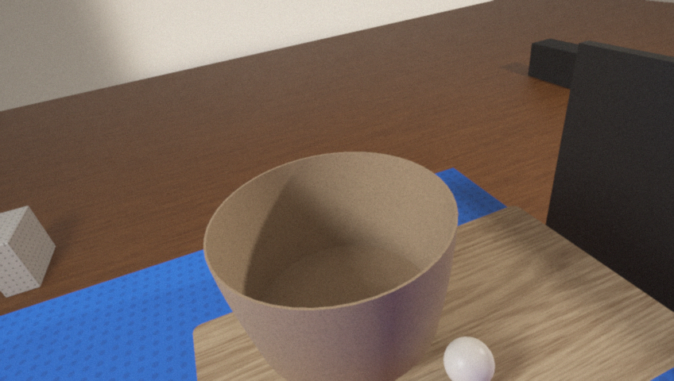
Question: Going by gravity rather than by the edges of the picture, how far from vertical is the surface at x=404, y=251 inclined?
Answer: about 10 deg

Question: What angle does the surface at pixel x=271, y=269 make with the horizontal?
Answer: about 81 deg

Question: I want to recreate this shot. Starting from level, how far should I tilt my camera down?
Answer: about 33 deg

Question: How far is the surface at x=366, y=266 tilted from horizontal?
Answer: about 0 deg

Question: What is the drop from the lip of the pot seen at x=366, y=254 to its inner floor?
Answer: about 13.1 cm

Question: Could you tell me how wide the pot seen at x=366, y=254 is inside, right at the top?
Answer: about 23.2 cm

